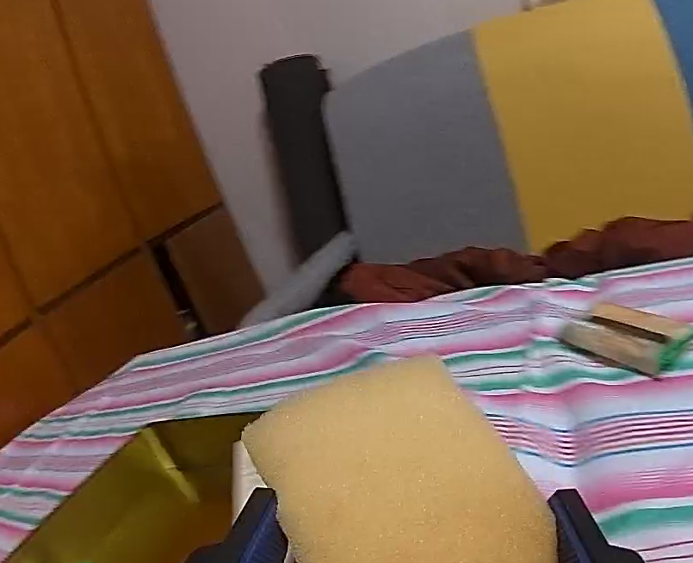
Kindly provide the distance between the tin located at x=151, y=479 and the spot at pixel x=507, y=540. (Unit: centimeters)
42.8 cm
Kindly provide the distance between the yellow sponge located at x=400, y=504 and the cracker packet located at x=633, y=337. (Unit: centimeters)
28.3 cm
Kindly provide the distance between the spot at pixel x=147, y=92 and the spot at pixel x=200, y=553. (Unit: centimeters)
152.6 cm
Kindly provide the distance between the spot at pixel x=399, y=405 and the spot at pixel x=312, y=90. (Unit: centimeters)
126.2 cm
